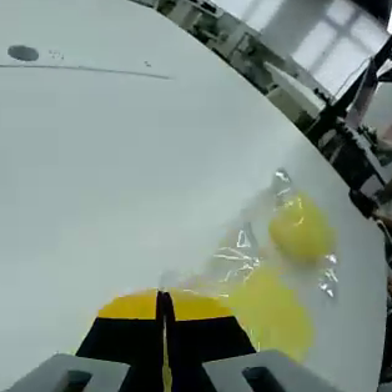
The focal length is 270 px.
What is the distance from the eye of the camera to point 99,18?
453mm

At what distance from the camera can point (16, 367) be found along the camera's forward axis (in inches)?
3.33

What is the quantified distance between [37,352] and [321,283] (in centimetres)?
29.4

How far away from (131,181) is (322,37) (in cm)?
490.8

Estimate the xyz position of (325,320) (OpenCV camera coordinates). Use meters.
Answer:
(0.145, 0.138, 0.243)

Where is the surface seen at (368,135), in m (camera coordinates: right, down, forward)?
(1.138, -0.350, 1.418)

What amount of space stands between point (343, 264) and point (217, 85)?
435 millimetres

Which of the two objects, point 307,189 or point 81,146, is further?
point 307,189

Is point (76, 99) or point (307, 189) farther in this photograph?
point (307, 189)

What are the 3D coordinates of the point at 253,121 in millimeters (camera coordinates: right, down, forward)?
(120, -147, 510)

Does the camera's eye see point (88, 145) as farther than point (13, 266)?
Yes

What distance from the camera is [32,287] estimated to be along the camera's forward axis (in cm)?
11.6

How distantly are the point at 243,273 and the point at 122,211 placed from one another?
11.3 cm

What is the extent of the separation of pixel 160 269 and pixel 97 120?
0.503 feet

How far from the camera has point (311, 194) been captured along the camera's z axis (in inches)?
17.48

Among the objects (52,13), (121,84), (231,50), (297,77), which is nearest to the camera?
(121,84)

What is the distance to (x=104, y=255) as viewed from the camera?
15.7cm

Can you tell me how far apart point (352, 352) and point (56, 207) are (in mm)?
345

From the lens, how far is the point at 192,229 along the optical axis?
0.718ft

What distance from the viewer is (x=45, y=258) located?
131mm

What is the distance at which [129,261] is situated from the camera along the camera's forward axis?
165 millimetres

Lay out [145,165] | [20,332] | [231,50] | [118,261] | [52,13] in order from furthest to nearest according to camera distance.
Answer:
[231,50]
[52,13]
[145,165]
[118,261]
[20,332]

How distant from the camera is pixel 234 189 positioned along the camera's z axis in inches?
11.72
